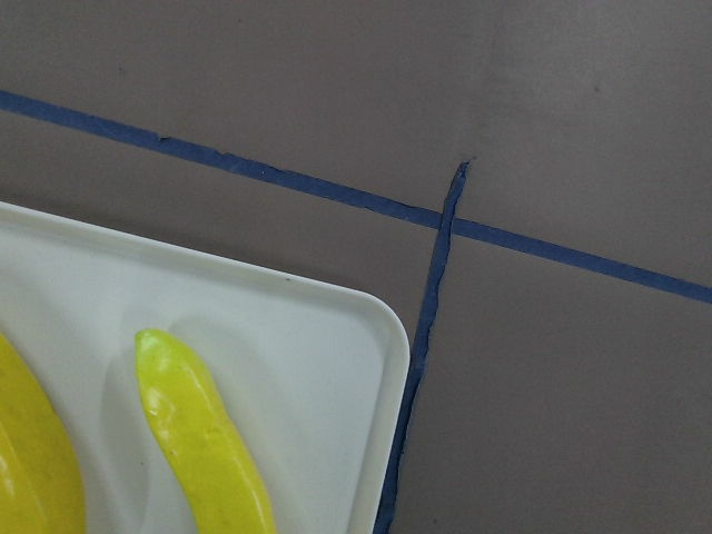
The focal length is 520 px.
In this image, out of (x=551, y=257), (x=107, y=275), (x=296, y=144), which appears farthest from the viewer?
(x=551, y=257)

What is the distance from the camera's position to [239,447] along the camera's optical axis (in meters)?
0.249

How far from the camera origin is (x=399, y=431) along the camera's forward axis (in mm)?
286

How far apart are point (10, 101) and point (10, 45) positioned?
0.031 meters

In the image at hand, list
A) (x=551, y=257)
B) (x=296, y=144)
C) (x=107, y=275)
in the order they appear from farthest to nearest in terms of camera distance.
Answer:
(x=551, y=257) → (x=296, y=144) → (x=107, y=275)

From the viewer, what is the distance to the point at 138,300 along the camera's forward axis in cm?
26.7

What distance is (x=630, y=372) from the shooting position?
31.4 cm

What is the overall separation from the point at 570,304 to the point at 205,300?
0.695 feet

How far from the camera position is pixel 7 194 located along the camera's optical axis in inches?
10.36

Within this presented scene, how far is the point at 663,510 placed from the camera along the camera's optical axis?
309mm

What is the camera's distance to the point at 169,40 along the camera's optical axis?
28.5 cm

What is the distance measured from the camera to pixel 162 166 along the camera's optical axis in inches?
10.94

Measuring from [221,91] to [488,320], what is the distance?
0.199 metres

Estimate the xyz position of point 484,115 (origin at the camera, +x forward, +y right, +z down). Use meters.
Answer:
(0.313, 0.077, -0.094)

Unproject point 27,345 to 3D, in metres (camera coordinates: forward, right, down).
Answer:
(0.256, -0.163, 0.037)

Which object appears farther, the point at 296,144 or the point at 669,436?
the point at 669,436

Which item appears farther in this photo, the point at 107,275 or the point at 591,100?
the point at 591,100

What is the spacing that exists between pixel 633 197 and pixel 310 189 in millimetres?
203

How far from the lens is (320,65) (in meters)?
0.299

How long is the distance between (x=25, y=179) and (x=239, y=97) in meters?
0.119

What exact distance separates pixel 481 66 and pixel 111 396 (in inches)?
11.03

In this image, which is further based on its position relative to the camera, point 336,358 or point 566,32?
point 566,32

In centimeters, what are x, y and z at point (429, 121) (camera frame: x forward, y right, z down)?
(30.7, 4.4, -8.8)
